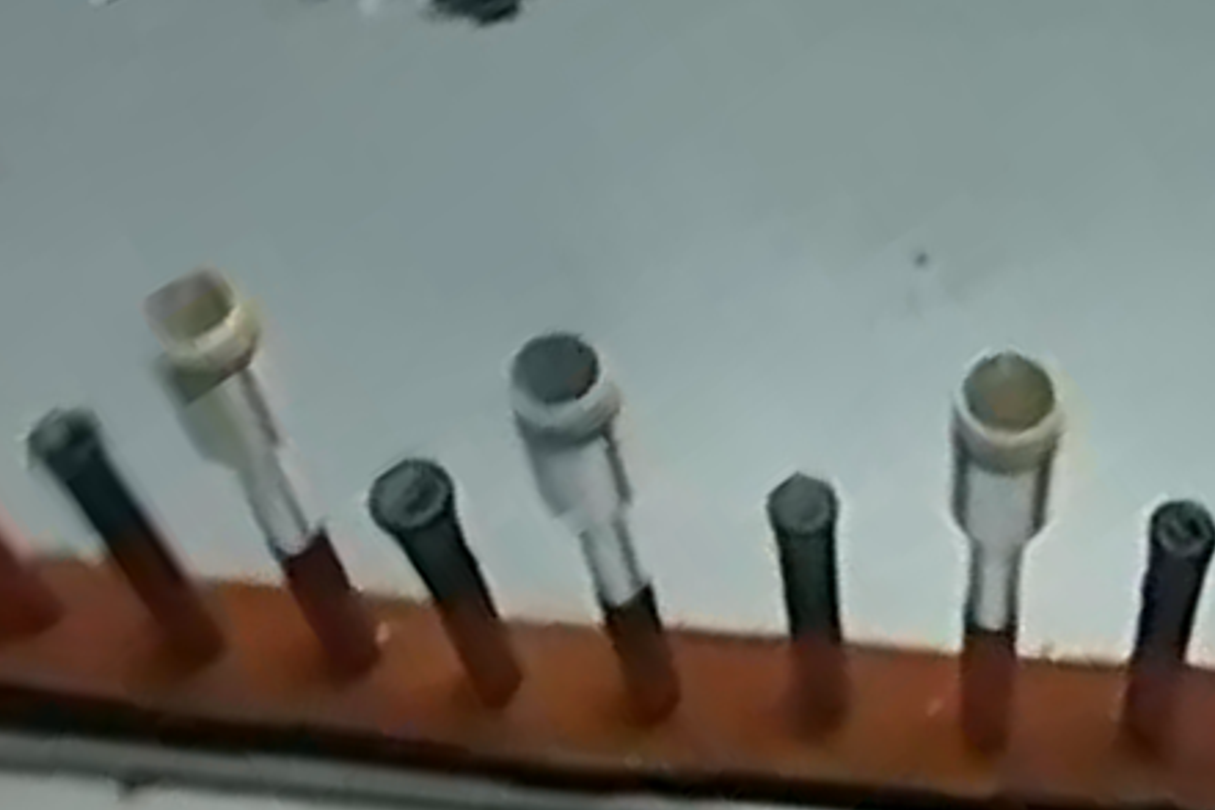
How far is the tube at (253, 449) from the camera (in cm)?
57.6
